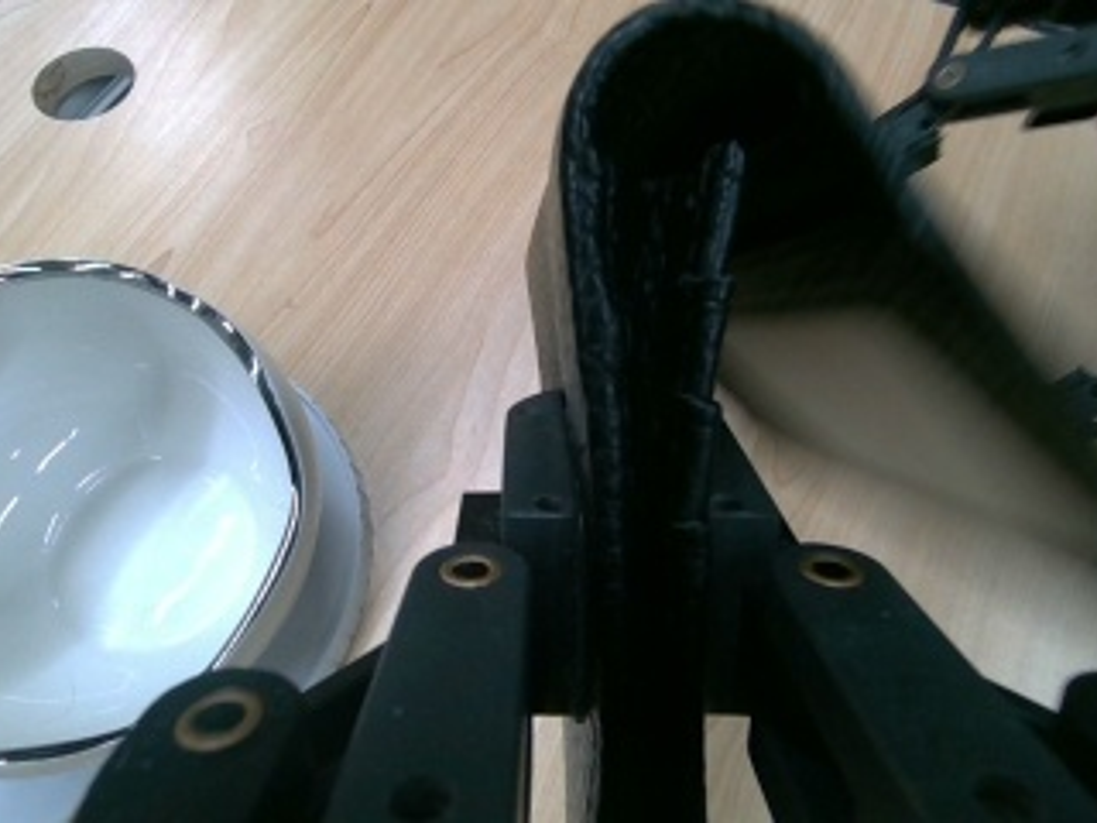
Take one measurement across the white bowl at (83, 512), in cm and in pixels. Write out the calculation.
Real size ≈ 12.5 cm
Edge pixels: (85, 265), (85, 759)
Size in the image = 759 - 265 = 494 px
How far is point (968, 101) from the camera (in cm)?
16.6
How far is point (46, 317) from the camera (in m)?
0.205
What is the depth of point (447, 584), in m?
0.073
